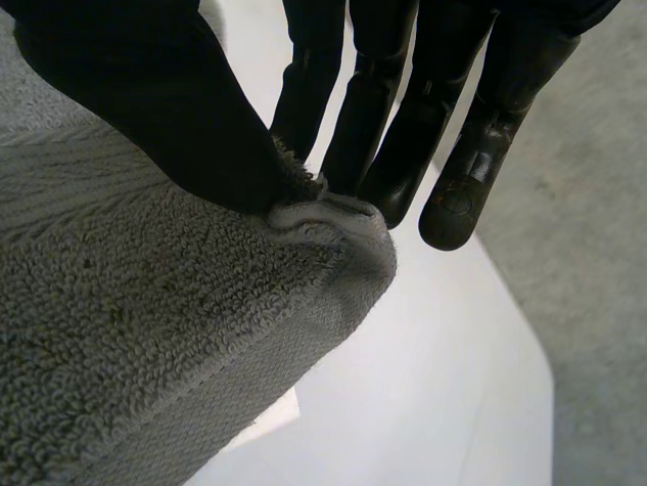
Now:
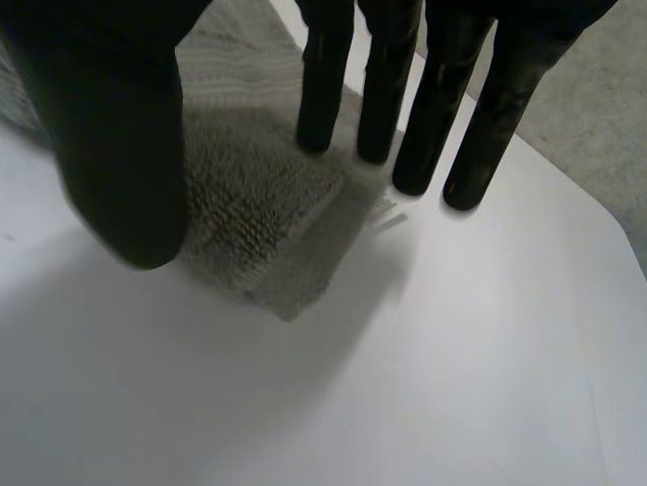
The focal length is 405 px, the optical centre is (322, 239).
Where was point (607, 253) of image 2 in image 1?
[523, 415]
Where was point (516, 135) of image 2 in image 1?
[485, 253]
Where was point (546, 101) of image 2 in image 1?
[522, 233]
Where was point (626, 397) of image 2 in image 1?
out of view
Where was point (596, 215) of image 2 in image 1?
[531, 362]
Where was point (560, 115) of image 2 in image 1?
[531, 251]
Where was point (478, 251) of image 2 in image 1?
[370, 418]
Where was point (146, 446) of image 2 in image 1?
out of view
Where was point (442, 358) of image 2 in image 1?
out of view
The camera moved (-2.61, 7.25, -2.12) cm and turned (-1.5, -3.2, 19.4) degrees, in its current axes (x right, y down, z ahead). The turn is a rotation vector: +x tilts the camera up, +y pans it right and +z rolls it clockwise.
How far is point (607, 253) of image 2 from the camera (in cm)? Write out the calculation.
In image 1: (523, 415)
Lens distortion: small
Without the rotation = (523, 415) rotated by (1.5, 3.2, -19.4) degrees = (597, 326)
Shift in y = 326 − 253 = 73 px
Pixels from centre = 326 − 239 = 87 px
Depth = (focal length × move down − pixels from centre × move ahead) ÷ shift = (405 × 7.25 − 87 × (-2.12)) ÷ 73 = (2936.25 − (-184.44)) ÷ 73 = 3120.69 ÷ 73 = 42.7 cm
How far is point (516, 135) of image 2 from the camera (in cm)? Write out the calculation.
In image 1: (485, 253)
Lens distortion: small
Without the rotation = (485, 253) rotated by (1.5, 3.2, -19.4) degrees = (505, 183)
Shift in y = 183 − 135 = 48 px
Pixels from centre = 183 − 239 = -56 px
Depth = (focal length × move down − pixels from centre × move ahead) ÷ shift = (405 × 7.25 − (-56) × (-2.12)) ÷ 48 = (2936.25 − 118.72) ÷ 48 = 2817.53 ÷ 48 = 58.7 cm
